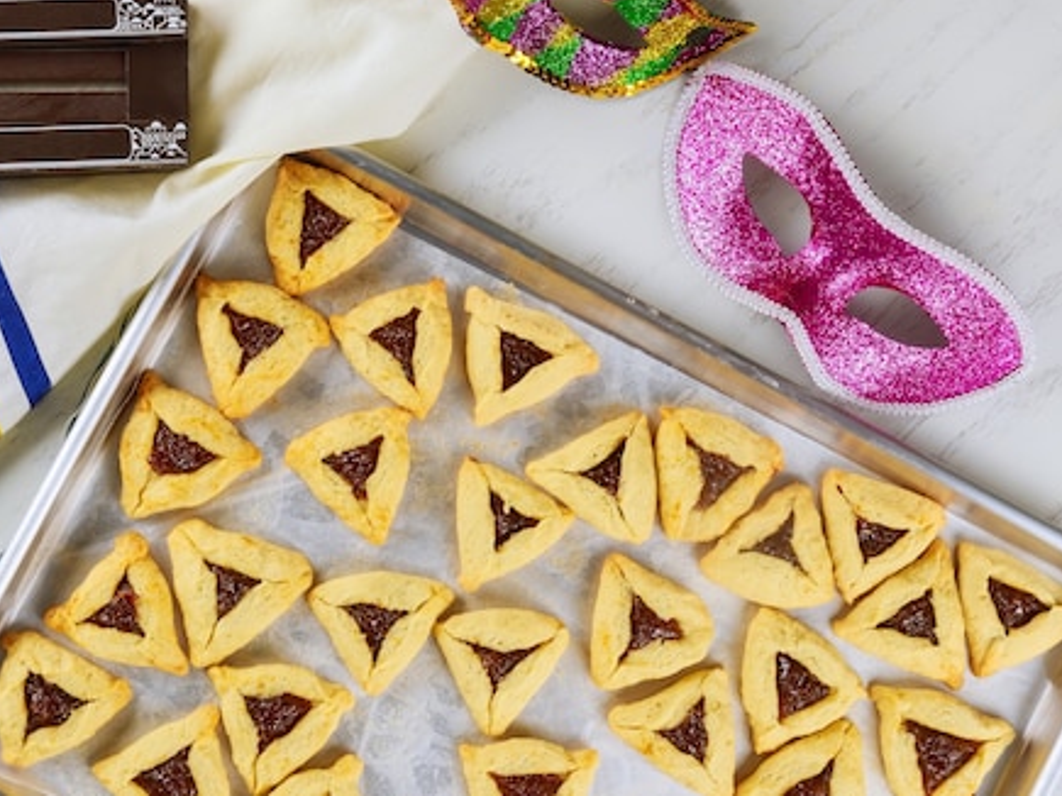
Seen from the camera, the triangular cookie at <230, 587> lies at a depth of 103 centimeters.
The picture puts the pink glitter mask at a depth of 100 centimeters.
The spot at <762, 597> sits 104 centimeters from the camera.
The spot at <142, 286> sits 102 centimeters from the camera.
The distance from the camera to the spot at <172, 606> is 103 centimeters.
